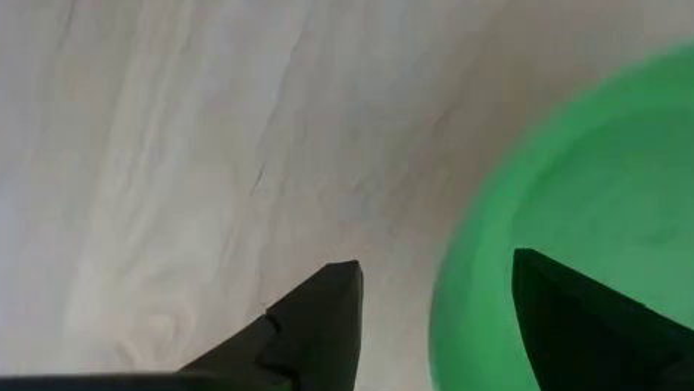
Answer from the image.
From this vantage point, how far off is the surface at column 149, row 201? 6.2 inches
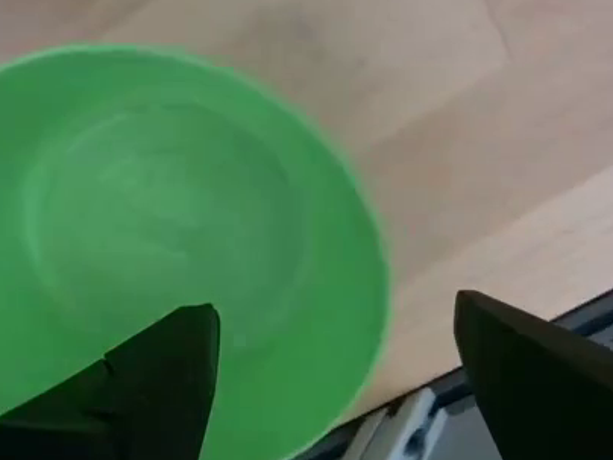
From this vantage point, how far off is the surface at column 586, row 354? 3.0 inches
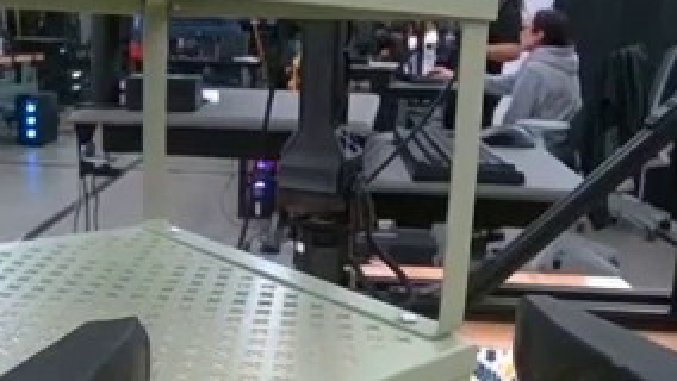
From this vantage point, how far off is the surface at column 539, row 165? 50.0 inches
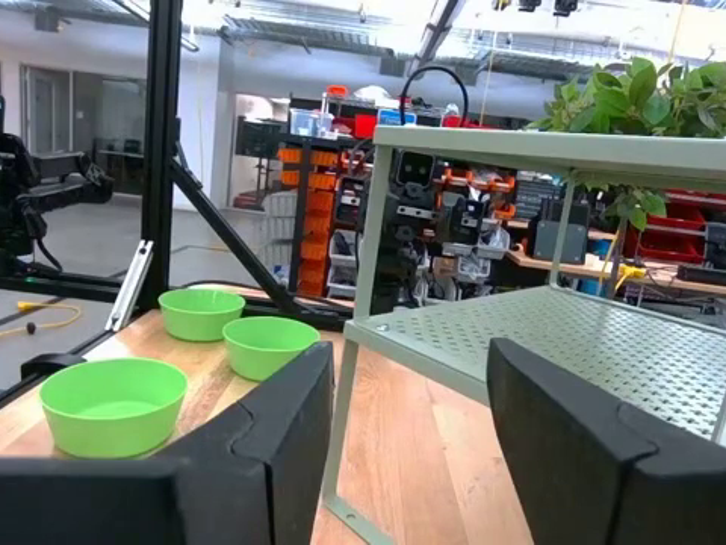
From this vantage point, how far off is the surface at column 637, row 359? 14.3 inches
